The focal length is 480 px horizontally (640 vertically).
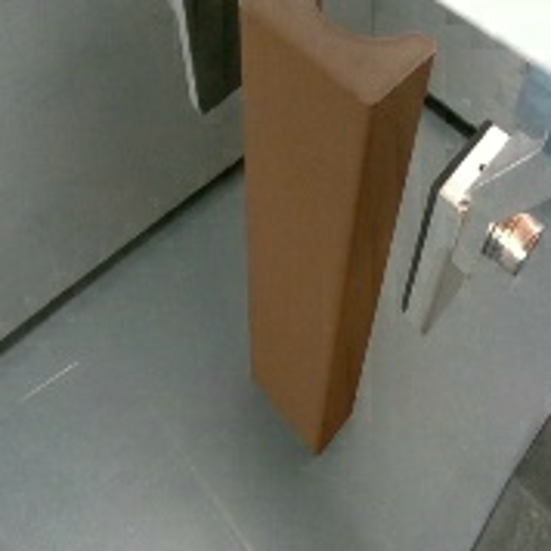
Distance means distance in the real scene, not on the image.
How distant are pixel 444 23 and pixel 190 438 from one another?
275mm

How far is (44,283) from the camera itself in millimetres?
254

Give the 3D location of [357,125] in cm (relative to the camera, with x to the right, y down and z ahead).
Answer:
(2.0, -2.7, 11.5)

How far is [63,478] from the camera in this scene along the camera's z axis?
22.0 centimetres

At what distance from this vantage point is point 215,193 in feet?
1.005

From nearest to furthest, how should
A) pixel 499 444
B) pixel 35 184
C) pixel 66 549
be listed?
pixel 66 549
pixel 499 444
pixel 35 184

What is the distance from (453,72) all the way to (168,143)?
0.660 feet

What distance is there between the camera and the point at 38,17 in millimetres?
248

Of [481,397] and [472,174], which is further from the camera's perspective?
[481,397]

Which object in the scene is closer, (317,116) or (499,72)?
(317,116)

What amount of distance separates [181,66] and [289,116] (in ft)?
0.584

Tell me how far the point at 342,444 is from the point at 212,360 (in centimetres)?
7.3

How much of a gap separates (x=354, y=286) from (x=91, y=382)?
0.493 feet

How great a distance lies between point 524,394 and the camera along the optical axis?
24.3 centimetres

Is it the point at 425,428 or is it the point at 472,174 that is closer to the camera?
the point at 472,174

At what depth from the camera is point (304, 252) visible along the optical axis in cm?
15.6

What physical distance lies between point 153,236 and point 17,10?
110 millimetres

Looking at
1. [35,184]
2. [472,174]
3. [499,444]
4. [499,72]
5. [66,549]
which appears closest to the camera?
[472,174]

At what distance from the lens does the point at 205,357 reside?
0.251 meters

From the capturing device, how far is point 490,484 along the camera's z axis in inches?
8.70

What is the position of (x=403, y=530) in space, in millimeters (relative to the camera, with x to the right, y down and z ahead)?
(57, 84, 211)

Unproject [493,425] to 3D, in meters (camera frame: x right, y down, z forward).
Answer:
(0.108, 0.056, 0.235)

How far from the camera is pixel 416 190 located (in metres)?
0.312
